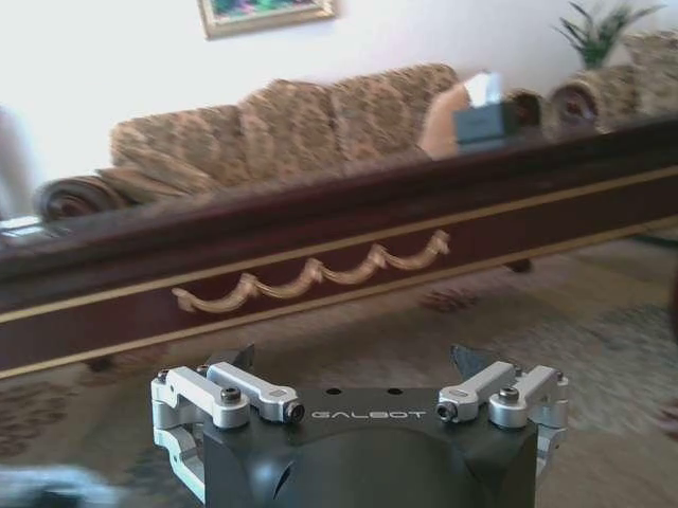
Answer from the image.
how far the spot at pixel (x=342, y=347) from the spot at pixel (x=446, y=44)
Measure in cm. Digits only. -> 225.4
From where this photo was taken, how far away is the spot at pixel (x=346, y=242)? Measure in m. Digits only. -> 0.676
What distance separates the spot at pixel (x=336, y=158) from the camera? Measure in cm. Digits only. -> 230.9
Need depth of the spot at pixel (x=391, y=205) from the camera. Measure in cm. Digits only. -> 66.8
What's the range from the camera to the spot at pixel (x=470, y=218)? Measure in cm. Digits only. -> 69.6
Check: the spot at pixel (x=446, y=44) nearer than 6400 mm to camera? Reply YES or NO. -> YES.
